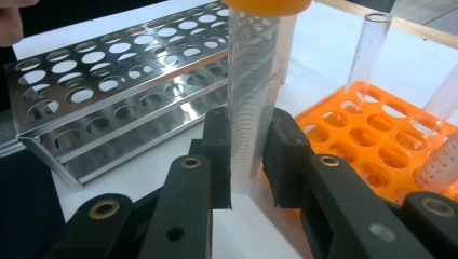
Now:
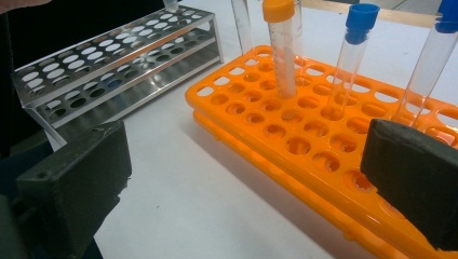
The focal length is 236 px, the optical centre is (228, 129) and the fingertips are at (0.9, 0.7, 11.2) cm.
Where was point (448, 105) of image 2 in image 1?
out of view
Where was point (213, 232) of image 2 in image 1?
out of view
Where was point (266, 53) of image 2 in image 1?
[372, 96]
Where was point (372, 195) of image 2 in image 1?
out of view
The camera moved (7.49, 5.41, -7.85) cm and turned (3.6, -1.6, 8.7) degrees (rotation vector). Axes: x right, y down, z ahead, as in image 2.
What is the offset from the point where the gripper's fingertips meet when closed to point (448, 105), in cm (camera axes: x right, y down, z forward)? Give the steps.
In image 1: out of view, so can't triangulate
Depth by eye ≈ 17.7 cm
Right of the camera ≈ 16.7 cm
Down from the camera ≈ -1.8 cm
From the fingertips = (right, down, depth) - fingertips = (16.7, -1.8, 17.7) - (0.9, 0.7, 11.2) = (15.8, -2.5, 6.5) cm
If I closed now, would that point be between the fingertips? no
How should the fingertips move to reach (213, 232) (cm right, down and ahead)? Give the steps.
In image 1: out of view, so can't triangulate
Depth by eye ≈ 18.4 cm
Right of the camera = (x - centre x) * depth / focal length = (213 - 228) * 18.4 / 236 = -1.2 cm
Down from the camera = (y - centre y) * depth / focal length = (232 - 129) * 18.4 / 236 = 8.0 cm
From the fingertips = (right, down, depth) - fingertips = (-1.2, 8.0, 18.4) - (0.9, 0.7, 11.2) = (-2.1, 7.3, 7.2) cm
If I closed now, would that point be between the fingertips? no
